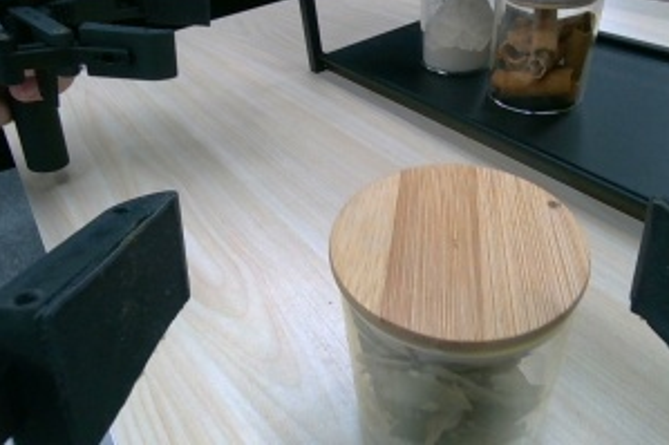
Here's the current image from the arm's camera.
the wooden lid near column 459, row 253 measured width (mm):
68
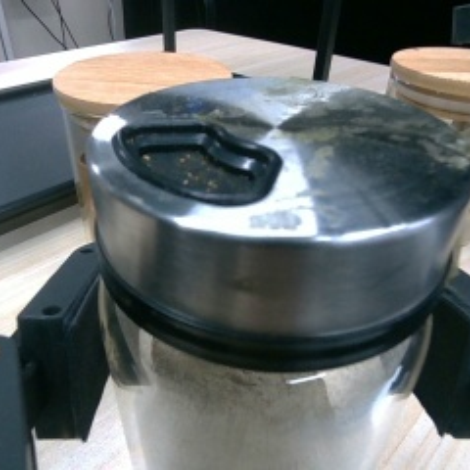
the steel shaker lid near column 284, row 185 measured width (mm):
54
